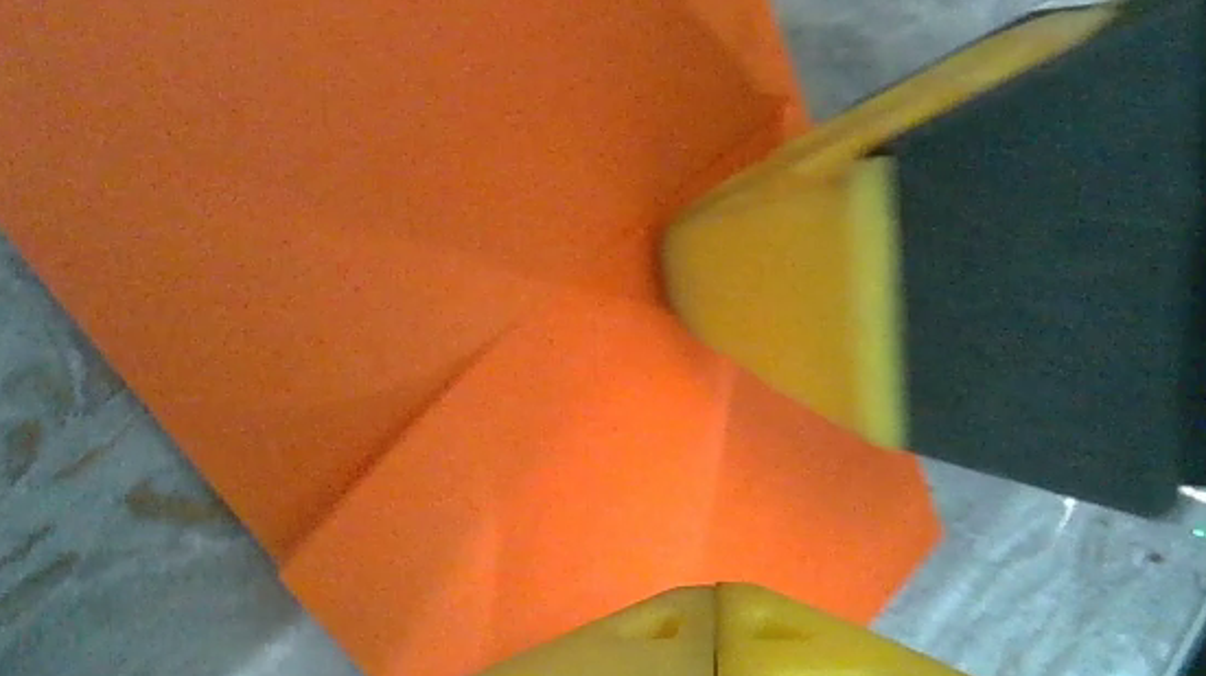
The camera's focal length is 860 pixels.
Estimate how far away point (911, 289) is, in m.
0.095
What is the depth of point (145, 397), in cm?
8.6
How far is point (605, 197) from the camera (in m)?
0.118
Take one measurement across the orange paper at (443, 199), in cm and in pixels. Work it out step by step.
True size ≈ 9.7 cm
Endpoints: (38, 272), (779, 140)
Size in pixels = √((779 − 38)² + (272 − 140)²) = 753 px
